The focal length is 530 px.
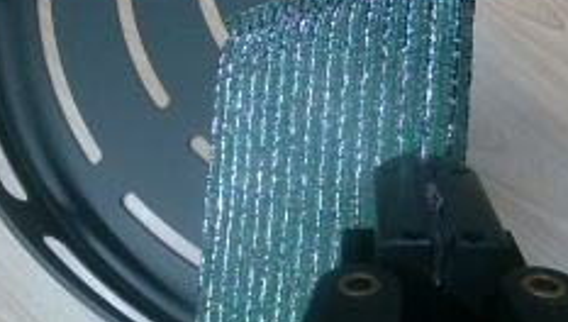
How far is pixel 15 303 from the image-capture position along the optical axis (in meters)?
0.256

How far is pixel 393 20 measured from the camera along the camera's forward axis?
13.2 centimetres

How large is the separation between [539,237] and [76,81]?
0.750ft

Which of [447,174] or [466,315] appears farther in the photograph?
[447,174]

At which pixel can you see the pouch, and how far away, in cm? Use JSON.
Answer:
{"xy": [340, 167], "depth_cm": 14.3}

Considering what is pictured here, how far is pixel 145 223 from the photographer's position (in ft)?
0.826

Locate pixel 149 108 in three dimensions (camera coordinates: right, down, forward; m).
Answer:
(-0.062, -0.025, 0.264)

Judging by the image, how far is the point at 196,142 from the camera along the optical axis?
0.256 metres

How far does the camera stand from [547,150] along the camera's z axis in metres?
0.223

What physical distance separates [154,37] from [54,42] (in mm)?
50

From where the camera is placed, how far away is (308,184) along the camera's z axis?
154 millimetres

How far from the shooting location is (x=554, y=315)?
61mm

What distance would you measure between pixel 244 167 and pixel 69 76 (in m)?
0.140

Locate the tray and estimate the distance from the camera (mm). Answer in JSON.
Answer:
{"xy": [59, 45], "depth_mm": 281}

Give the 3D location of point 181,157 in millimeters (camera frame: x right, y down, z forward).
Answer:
(-46, -1, 255)

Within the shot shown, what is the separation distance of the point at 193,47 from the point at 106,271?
4.38 inches

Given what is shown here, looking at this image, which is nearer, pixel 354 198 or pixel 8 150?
pixel 354 198

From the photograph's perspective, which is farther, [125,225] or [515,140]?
[125,225]

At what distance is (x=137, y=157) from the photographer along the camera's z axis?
259 millimetres
